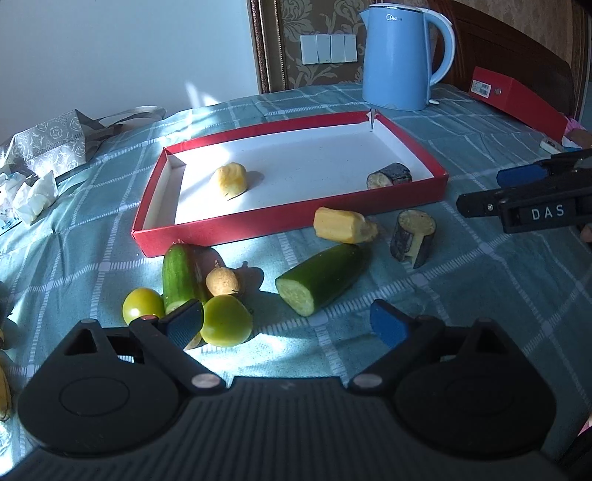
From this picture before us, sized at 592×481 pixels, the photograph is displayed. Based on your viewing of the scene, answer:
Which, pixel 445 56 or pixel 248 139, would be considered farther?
pixel 445 56

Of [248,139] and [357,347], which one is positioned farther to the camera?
[248,139]

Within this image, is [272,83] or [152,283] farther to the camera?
[272,83]

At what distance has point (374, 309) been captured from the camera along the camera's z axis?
124mm

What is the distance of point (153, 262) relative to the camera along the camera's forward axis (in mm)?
236

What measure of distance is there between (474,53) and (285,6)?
28.27 inches

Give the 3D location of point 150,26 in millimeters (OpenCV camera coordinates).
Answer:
(-372, -566, 517)

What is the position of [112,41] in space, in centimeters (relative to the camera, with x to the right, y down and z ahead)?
(-48.3, -53.6, 50.2)

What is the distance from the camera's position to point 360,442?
40mm

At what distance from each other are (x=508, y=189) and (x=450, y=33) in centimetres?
48.1

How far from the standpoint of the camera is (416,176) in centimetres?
30.2

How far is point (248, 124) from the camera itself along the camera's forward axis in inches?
18.11

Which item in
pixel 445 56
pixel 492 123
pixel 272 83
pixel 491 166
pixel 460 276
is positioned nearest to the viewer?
pixel 460 276

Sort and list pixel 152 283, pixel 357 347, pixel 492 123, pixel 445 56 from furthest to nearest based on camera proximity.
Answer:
pixel 492 123, pixel 445 56, pixel 152 283, pixel 357 347

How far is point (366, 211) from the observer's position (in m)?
0.250

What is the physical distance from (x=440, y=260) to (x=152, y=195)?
298mm

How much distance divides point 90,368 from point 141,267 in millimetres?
199

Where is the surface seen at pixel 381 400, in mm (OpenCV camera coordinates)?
(21, 38, 52)

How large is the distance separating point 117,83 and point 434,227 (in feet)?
2.750

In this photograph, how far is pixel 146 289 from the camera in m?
0.179

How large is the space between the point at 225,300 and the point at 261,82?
664 millimetres

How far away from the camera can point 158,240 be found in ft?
0.738

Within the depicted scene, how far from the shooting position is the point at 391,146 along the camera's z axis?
346mm
